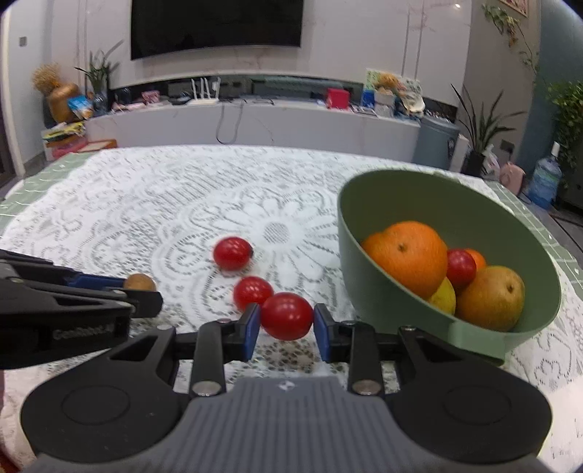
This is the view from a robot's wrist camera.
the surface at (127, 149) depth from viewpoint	20.3 inches
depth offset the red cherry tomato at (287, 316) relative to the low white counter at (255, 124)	-56.1 inches
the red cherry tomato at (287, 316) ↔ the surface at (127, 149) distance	23.0 inches
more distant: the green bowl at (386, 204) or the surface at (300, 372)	the green bowl at (386, 204)
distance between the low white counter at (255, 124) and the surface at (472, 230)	61.3 inches
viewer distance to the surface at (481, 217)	9.0 inches
